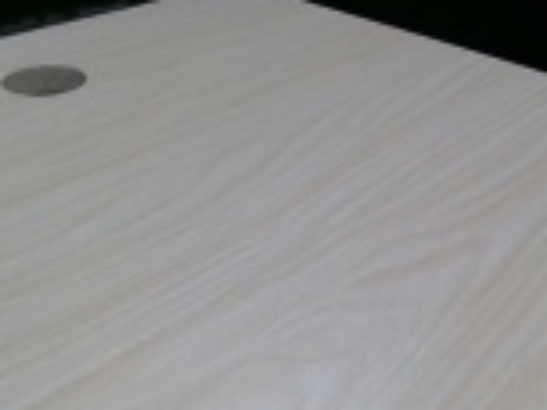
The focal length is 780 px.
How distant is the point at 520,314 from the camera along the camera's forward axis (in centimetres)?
29.3

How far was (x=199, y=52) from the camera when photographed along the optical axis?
525 millimetres

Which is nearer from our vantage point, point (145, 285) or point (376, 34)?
point (145, 285)

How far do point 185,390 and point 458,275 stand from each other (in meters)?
0.124

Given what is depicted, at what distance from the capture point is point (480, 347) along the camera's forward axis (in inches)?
10.88

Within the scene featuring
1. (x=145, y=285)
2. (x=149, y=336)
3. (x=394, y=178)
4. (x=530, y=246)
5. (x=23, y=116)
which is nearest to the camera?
(x=149, y=336)

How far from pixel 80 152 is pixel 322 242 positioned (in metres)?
0.138

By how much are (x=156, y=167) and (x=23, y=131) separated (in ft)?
0.269

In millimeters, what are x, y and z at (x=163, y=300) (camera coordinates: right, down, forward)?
(-41, 36, 295)

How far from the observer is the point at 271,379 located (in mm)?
260

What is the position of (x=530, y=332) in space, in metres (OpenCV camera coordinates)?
(0.095, 0.047, 0.285)

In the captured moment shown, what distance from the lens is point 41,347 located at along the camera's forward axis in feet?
0.883

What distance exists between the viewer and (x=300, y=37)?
0.556 m

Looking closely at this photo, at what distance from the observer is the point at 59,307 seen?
28.8 centimetres

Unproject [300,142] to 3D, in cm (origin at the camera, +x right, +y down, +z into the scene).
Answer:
(1.4, -3.3, 41.3)

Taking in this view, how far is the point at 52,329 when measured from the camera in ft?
0.912

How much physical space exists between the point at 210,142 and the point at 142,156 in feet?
0.123

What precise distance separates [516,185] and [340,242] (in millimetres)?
107

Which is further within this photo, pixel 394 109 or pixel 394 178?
pixel 394 109

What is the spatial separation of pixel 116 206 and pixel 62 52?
205 mm

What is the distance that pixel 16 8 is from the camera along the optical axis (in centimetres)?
250.2

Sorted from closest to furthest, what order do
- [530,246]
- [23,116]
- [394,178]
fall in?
[530,246], [394,178], [23,116]

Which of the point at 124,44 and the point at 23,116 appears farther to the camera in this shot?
the point at 124,44
